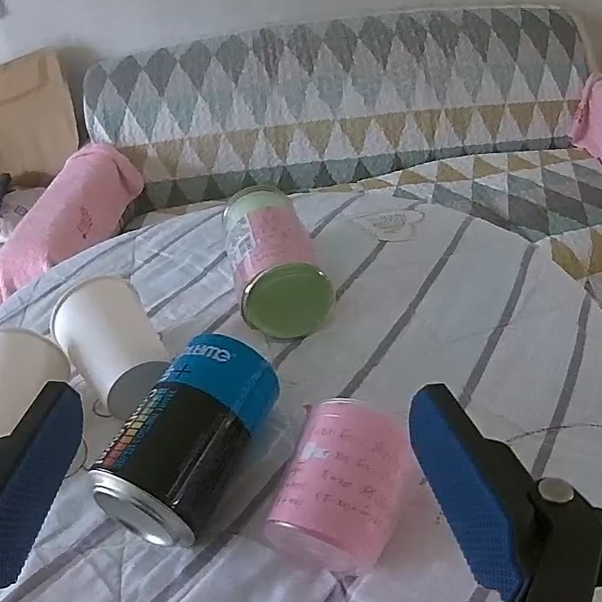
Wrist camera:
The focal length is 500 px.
**When rendering a z-buffer whose values increase with distance from the camera, which has the smaller value, the green lid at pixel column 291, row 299 or the pink translucent cup at pixel column 336, row 508?**
the pink translucent cup

**If the screen darkens row by row starting at the bottom, which of the white paper cup at pixel column 100, row 325 or the pink translucent cup at pixel column 336, row 508 goes dark first?**
the pink translucent cup

**If a flash went off at the camera, which object would its light reach last, the green lid or the pink translucent cup at pixel column 336, row 508?**
the green lid

**If the picture were rotated 90 degrees to the right, would the white paper cup at pixel column 100, row 325 sit above or below the pink translucent cup at pixel column 336, row 508?**
above

**Numbering them 1 and 2 from the left in this photo, which gets number 1, the pink translucent cup at pixel column 336, row 508 or the white paper cup at pixel column 100, row 325?**
the white paper cup

